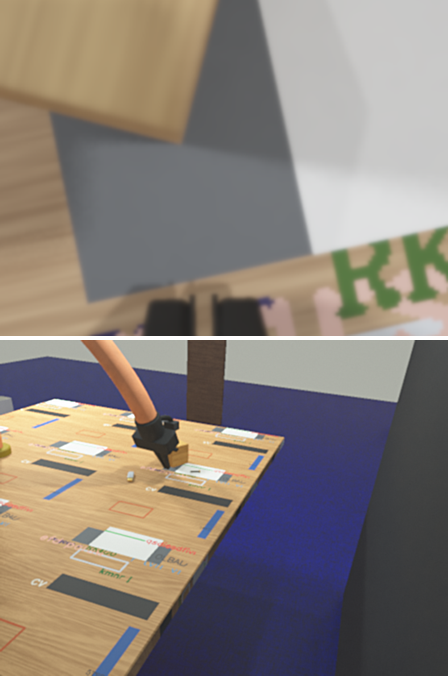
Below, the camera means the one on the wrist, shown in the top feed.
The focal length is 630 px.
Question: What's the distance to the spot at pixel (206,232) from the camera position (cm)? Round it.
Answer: 11 centimeters

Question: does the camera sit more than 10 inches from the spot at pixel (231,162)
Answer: no

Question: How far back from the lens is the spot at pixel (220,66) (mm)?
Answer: 110 millimeters

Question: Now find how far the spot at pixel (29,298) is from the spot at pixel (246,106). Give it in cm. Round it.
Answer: 5 centimeters

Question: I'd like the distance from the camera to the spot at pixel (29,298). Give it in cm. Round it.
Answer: 11 centimeters

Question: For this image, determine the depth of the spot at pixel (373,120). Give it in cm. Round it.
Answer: 11 centimeters

